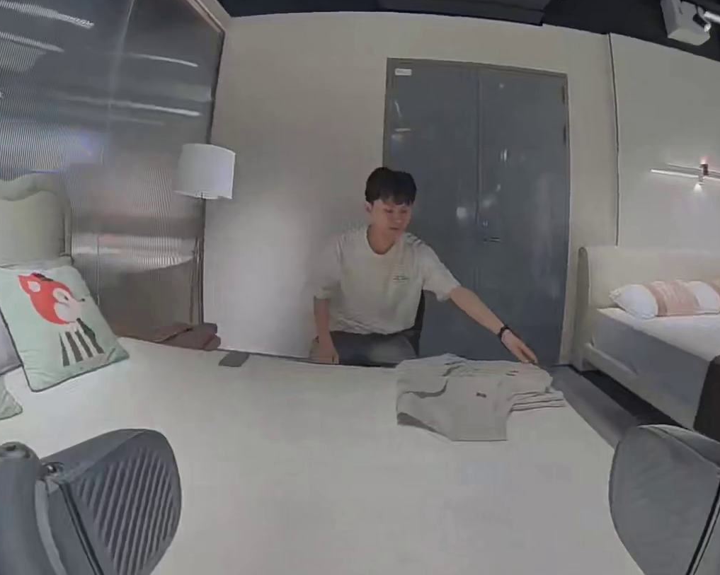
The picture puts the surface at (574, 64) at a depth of 8 feet.
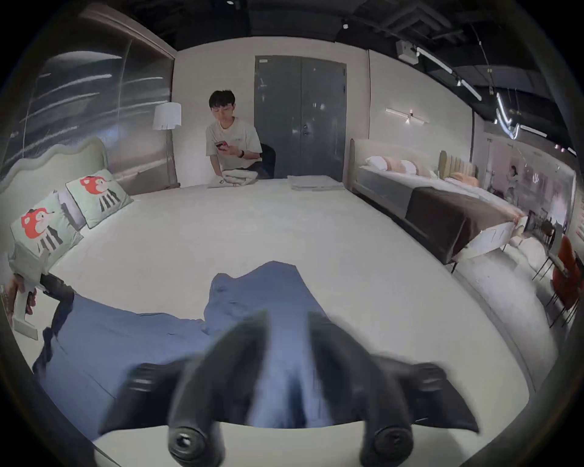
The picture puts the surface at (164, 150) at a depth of 6 feet.
